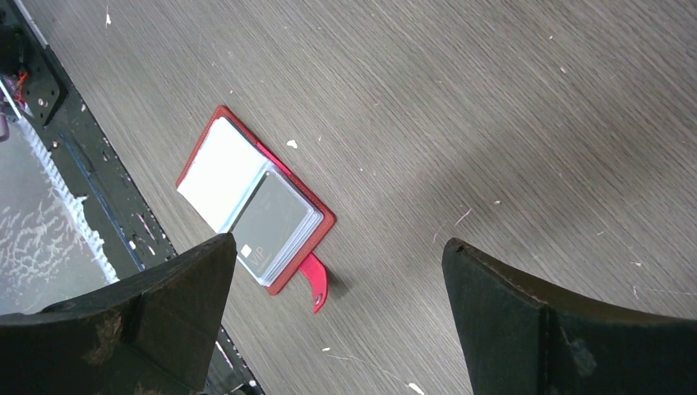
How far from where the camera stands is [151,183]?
39.3 centimetres

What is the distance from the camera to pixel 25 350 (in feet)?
0.17

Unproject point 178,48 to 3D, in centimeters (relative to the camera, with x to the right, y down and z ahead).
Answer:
(-16.6, -15.4, 35.3)

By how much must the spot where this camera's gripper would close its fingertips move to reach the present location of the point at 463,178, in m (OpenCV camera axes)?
(0.087, -0.034, 0.103)

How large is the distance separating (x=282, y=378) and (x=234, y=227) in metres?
0.15

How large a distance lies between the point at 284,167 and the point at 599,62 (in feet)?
0.77

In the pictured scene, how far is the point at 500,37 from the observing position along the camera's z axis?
23.2 cm

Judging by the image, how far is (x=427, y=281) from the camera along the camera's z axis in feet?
0.89

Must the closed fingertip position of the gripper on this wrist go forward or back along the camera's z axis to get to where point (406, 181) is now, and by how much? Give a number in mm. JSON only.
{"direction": "forward", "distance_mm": 120}

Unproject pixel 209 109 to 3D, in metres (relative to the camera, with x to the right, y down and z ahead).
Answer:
(-0.131, -0.090, 0.344)

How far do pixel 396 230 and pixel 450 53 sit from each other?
0.13 metres

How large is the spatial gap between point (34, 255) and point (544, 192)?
65.3cm

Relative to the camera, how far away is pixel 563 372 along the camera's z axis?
69 millimetres

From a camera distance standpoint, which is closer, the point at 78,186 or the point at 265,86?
the point at 265,86

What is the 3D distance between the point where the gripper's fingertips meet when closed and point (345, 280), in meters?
0.16

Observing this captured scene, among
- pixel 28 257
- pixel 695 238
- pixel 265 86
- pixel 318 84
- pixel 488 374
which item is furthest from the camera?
pixel 28 257

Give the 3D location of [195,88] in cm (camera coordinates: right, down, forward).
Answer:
(-14.7, -11.2, 34.9)

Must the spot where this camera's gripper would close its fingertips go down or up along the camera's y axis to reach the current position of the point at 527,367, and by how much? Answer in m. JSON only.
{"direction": "down", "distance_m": 0.020}

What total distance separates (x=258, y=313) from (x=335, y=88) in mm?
224

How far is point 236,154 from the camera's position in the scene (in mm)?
326

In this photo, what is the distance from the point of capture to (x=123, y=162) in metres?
0.41

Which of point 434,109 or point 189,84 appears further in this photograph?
point 189,84

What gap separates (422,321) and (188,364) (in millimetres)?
206

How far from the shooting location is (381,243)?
0.931ft

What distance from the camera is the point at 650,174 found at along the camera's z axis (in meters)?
0.21

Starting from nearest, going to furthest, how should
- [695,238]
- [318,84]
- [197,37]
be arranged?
[695,238]
[318,84]
[197,37]

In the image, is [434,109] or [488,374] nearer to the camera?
[488,374]
